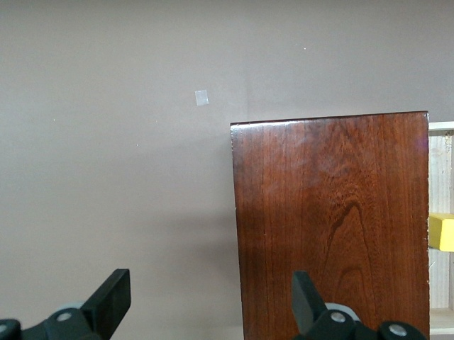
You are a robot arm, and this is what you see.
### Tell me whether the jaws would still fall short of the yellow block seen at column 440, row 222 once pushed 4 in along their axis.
Yes

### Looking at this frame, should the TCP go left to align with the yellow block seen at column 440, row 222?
No

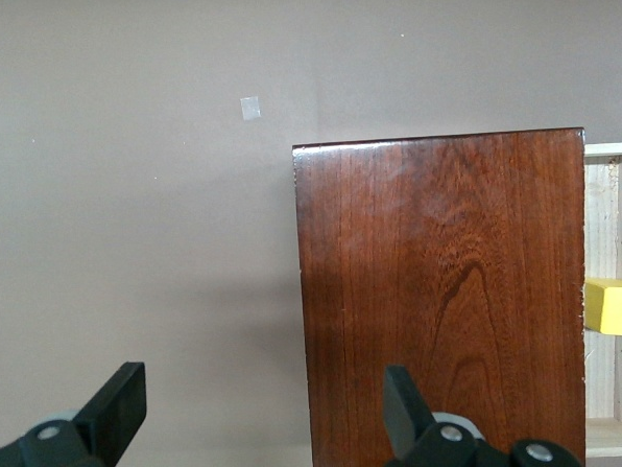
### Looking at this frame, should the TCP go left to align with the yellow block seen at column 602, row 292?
No

